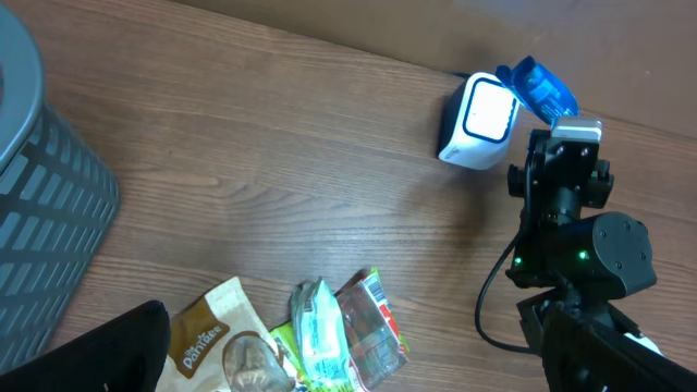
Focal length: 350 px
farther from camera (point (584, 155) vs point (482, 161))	point (482, 161)
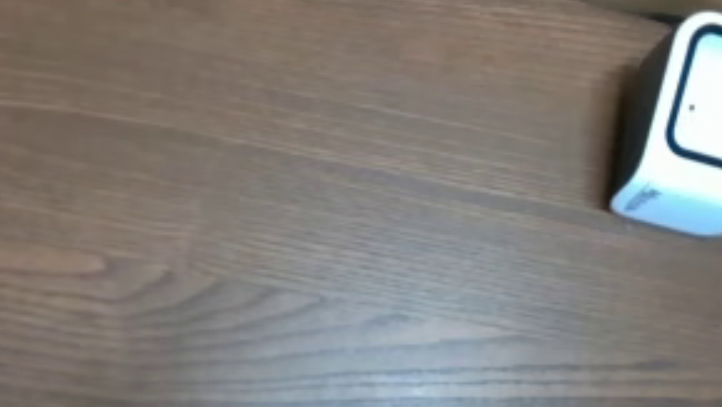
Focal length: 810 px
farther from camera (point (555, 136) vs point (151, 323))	point (555, 136)
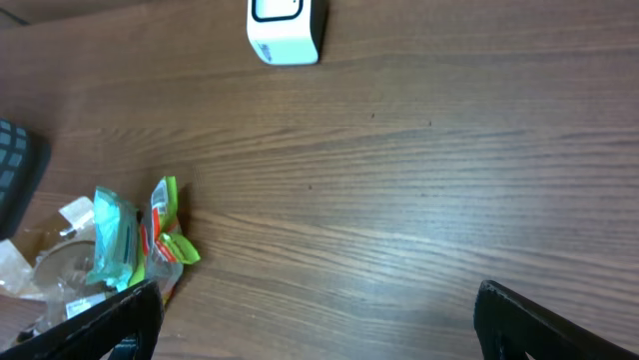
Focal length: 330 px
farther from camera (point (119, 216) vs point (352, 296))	point (119, 216)
